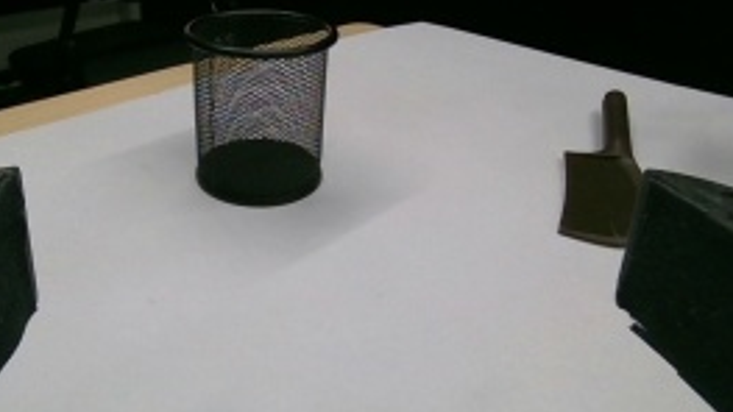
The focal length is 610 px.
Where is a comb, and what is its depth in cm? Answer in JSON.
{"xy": [600, 173], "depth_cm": 40.6}
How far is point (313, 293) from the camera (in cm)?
30.4
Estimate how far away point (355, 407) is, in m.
0.243
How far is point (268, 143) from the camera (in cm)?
35.2
